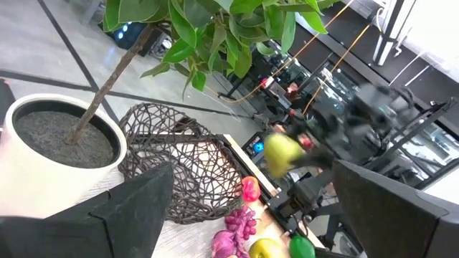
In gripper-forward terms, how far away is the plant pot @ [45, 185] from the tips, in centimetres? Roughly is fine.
12 centimetres
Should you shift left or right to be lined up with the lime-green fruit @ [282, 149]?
right
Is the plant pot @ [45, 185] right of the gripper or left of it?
left
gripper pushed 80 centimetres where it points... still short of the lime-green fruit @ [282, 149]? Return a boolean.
false
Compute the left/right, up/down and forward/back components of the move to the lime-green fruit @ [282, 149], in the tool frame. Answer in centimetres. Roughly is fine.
right 9 centimetres, down 14 centimetres and forward 33 centimetres
